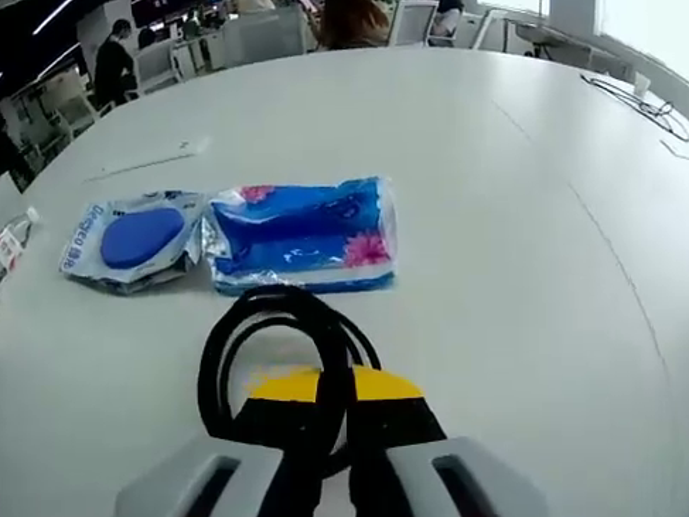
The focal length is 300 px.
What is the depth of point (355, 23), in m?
1.445
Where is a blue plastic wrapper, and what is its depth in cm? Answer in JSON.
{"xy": [323, 240], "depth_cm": 21.9}
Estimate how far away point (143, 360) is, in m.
0.171
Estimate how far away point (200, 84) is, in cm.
76.5
